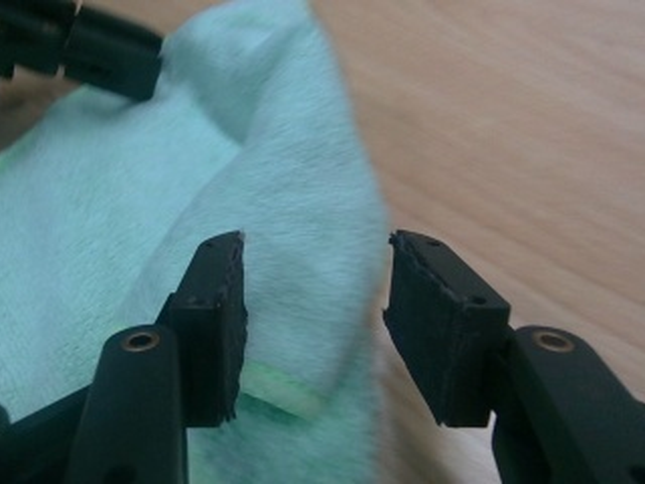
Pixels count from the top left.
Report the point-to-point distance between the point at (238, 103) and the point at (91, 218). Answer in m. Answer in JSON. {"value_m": 0.079}
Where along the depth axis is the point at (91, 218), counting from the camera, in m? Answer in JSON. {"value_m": 0.174}
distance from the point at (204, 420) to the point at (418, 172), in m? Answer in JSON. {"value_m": 0.119}
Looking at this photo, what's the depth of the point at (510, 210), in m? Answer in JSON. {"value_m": 0.149}
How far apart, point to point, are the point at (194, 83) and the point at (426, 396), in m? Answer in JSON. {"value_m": 0.174}
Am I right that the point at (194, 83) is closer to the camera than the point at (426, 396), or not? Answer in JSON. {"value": false}
